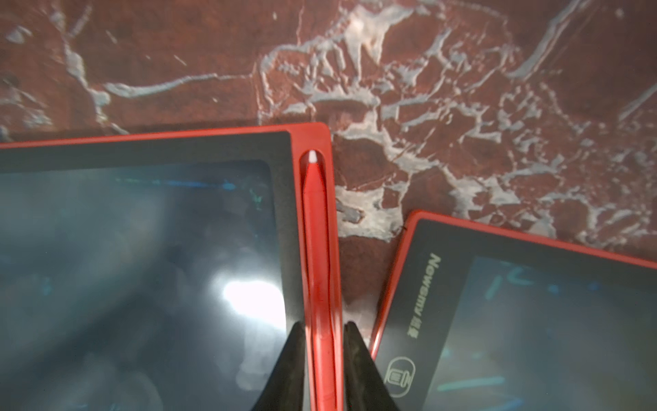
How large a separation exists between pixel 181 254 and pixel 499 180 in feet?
0.448

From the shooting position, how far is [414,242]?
0.094 meters

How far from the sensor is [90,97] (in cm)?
9.4

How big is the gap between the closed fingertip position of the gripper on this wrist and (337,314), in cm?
1.0

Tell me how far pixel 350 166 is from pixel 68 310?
0.146 metres

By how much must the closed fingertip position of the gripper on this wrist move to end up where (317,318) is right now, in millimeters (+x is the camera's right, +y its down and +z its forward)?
(-3, -3, 5)

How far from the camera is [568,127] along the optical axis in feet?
0.287

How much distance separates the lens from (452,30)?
8.3 cm

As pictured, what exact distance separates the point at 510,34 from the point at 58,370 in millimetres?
244

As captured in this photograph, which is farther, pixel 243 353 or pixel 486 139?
pixel 243 353

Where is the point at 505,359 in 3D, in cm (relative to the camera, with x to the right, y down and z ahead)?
(8.1, 6.5, 10.2)

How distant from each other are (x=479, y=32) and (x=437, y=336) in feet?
0.374

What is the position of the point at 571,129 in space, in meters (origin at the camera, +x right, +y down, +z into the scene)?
(0.095, -0.025, 0.088)

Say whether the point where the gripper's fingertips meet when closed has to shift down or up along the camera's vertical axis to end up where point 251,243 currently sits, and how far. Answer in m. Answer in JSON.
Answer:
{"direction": "up", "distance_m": 0.034}

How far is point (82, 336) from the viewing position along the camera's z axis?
11.2 cm

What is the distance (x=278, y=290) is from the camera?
10.3 centimetres

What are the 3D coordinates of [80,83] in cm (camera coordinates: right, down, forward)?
(-9.8, -4.5, 9.3)

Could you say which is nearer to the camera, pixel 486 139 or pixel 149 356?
pixel 486 139

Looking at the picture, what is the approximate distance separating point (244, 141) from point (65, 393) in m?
0.155

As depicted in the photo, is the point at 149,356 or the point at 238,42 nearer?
the point at 238,42

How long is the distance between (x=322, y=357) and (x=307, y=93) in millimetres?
105

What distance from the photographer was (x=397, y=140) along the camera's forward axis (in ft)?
0.300

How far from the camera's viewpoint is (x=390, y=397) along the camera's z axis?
0.198 ft

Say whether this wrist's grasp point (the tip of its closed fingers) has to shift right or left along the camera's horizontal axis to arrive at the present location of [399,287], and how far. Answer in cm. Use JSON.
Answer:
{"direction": "right", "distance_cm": 3.2}

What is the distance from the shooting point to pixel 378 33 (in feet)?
0.278
